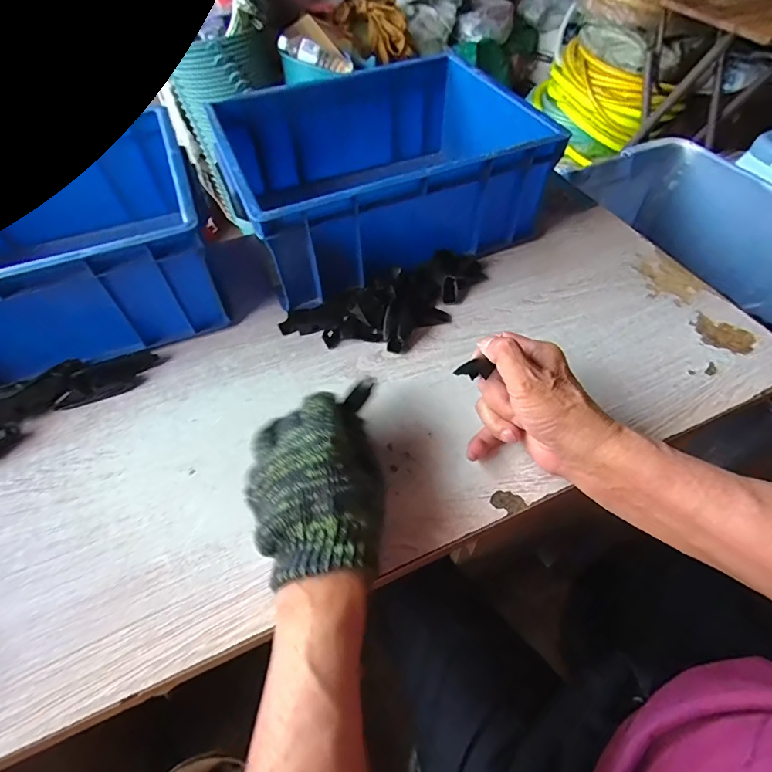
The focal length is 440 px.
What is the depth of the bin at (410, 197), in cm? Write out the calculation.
Opposite edges: (251, 225), (565, 131)
Physical size ~ 40.8 cm
Size in pixels = sqrt((565 - 251)**2 + (225 - 131)**2) = 328 px
Distance = focal length * physical size / size in pixels = 440 * 40.8 / 328 = 54.7 cm
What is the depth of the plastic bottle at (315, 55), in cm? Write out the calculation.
Opposite edges: (278, 38), (353, 71)
Physical size ~ 23.4 cm
Size in pixels = sqrt((353 - 278)**2 + (71 - 38)**2) = 82 px
Distance = focal length * physical size / size in pixels = 440 * 23.4 / 82 = 125.6 cm
